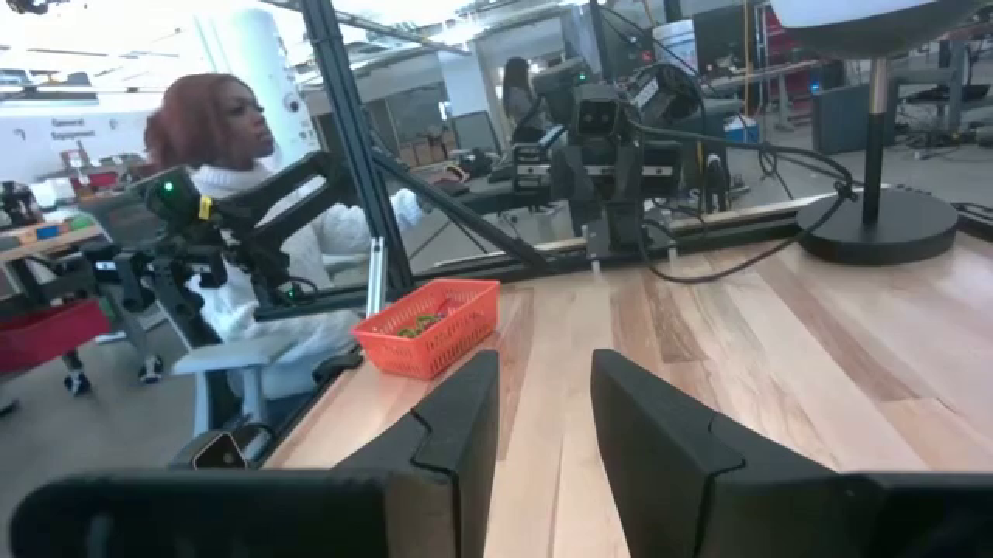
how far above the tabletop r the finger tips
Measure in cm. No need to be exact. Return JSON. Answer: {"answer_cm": 19}
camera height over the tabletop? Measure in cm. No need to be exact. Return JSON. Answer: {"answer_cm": 25}
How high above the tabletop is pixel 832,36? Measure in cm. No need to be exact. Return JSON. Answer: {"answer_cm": 24}
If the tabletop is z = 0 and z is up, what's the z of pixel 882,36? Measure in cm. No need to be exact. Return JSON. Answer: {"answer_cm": 23}
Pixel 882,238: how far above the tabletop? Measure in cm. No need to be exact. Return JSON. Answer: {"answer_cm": 3}
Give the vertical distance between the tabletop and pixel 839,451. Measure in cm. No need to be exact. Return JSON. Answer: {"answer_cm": 0}
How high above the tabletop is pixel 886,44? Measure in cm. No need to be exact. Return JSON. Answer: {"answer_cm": 22}
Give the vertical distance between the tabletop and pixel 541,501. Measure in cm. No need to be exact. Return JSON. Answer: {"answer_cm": 0}
